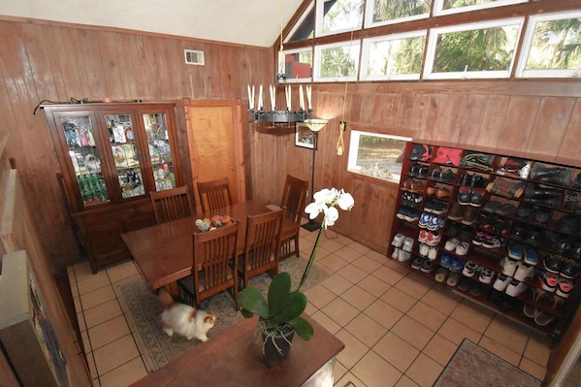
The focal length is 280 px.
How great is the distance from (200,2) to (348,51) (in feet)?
6.16

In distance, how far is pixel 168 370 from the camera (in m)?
1.22

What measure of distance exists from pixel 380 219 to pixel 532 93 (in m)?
1.96

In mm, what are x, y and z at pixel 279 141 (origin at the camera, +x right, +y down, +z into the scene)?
(-187, -922, 4887)

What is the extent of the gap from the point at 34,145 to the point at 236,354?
10.7 feet

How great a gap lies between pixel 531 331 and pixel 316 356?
8.42 feet

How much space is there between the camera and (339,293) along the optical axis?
9.95 feet

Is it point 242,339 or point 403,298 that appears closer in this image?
point 242,339

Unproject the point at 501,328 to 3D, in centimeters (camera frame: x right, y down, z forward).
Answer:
(203, 129, 262)

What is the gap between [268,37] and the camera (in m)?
4.23

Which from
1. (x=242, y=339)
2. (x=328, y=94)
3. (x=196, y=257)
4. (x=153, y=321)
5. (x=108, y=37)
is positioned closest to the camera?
(x=242, y=339)

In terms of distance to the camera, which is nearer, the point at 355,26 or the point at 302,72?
the point at 355,26

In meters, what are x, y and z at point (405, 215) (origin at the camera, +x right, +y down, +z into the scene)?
(1.33, 0.26, 3.18)

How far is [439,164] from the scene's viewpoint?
9.28 ft

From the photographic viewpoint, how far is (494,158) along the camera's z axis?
8.06 feet

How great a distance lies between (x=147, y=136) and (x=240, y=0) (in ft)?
6.53

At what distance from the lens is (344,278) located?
3273mm

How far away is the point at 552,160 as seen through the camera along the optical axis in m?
2.18

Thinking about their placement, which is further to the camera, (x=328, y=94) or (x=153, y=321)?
(x=328, y=94)

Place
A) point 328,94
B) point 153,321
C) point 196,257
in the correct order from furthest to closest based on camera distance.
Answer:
point 328,94 > point 153,321 > point 196,257

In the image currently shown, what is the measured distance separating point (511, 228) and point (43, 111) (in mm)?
4786

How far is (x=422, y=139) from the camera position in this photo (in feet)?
10.1

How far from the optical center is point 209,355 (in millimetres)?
1290
